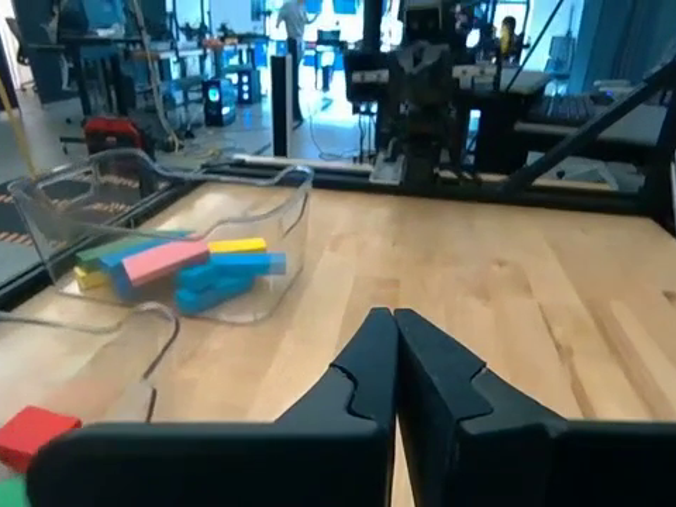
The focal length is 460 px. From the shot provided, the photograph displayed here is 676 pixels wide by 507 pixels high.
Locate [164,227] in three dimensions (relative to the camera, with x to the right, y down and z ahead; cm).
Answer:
(-23.1, -3.5, 60.9)

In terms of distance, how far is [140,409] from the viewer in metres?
0.32

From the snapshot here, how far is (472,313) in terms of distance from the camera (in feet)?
1.44

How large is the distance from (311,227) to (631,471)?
0.59 m

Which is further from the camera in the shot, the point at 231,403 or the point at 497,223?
the point at 497,223

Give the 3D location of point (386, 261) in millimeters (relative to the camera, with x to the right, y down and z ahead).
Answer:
(57, 9, 539)

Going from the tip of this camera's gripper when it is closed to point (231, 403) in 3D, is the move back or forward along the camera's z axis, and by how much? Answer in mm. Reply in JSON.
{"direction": "forward", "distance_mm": 217}

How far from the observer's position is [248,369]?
358mm

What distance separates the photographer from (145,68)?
4.31m

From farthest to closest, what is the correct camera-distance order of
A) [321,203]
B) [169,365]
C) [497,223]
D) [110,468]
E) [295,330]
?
[321,203] → [497,223] → [295,330] → [169,365] → [110,468]

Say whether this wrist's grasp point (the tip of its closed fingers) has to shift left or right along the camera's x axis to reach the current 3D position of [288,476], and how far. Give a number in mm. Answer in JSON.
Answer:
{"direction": "left", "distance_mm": 16}

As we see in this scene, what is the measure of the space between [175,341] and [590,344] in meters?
0.36

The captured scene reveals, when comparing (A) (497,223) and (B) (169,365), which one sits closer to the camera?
(B) (169,365)

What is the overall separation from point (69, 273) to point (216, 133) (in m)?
4.89

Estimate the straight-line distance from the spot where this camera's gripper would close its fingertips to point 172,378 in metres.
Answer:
0.29

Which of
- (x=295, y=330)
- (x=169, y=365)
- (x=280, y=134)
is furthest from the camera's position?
(x=280, y=134)

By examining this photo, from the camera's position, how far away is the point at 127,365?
1.183ft

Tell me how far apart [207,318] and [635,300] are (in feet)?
1.42

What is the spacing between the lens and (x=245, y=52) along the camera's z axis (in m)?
4.90

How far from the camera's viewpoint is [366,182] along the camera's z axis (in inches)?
29.91

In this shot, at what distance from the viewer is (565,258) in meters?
0.56

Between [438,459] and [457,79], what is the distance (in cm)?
55.2

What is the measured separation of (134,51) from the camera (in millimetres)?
4127

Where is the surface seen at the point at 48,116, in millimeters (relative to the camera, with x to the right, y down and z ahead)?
(-3143, -1492, 4977)

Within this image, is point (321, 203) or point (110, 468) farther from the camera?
point (321, 203)

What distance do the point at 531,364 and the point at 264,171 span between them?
57.5 centimetres

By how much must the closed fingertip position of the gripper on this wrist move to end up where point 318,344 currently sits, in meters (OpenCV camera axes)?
(-0.028, 0.057, 0.281)
